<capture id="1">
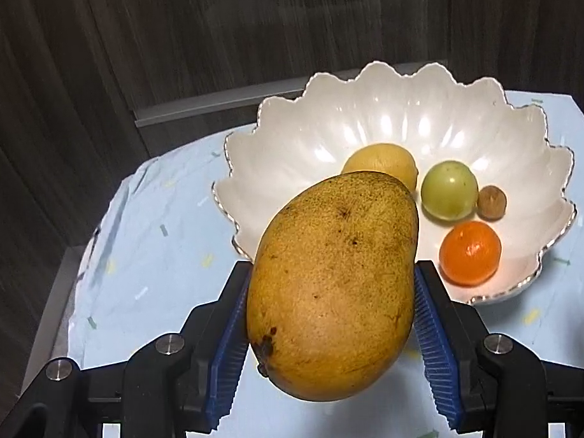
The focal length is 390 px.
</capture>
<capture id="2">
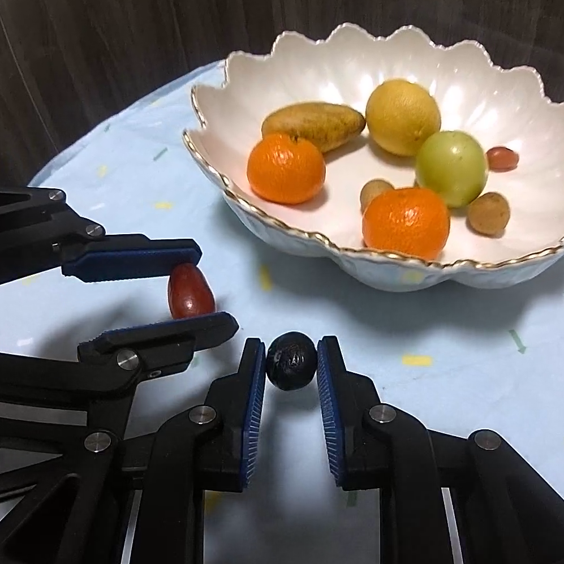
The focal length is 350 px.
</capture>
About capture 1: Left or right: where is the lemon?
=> Right.
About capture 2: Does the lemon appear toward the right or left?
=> Right.
